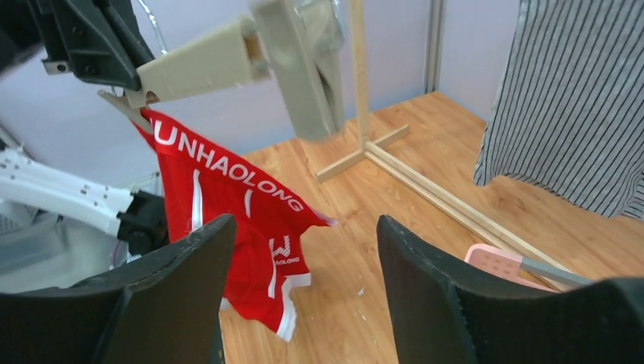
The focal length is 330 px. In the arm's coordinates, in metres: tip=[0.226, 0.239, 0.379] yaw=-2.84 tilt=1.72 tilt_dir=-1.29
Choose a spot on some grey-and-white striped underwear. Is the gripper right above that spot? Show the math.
Grey-and-white striped underwear: pixel (564, 136)
Going straight down, the gripper lands: below the image
Gap right in the image ≈ 0.234 m
Gap up in the image ≈ 0.170 m
Image right, in the arm's axes = (cos(yaw), sin(yaw)) = (cos(-2.84), sin(-2.84)) = (-0.955, -0.297)
Image up, in the arm's axes = (-sin(yaw), cos(yaw)) = (0.297, -0.955)
Move = gap right × image right + gap up × image up = 0.234 × (-0.955, -0.297) + 0.170 × (0.297, -0.955) = (-0.173, -0.232) m
New position = tip + move = (0.226, 0.239) + (-0.173, -0.232) = (0.053, 0.007) m
Distance to move = √((-0.173)² + (-0.232)²) = 0.289 m
Lined up (within 0.02 m)? 0.289 ≥ 0.02, so no
